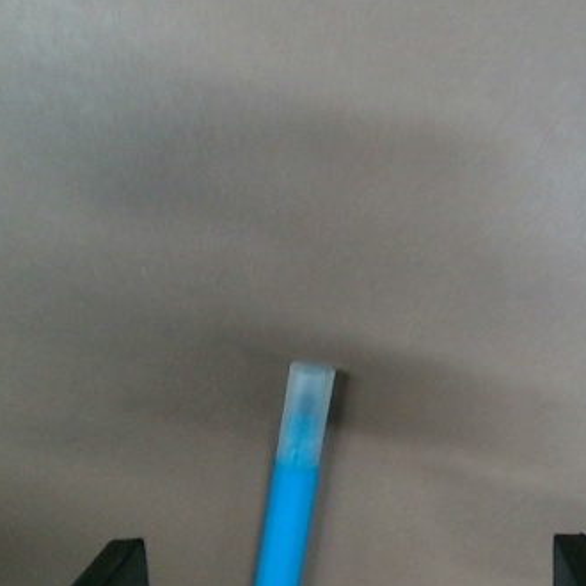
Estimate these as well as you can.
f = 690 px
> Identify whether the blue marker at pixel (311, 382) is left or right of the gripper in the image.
Left
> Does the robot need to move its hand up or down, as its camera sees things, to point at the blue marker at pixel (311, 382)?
Up
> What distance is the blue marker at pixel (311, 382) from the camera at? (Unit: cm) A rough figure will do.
Approximately 23 cm
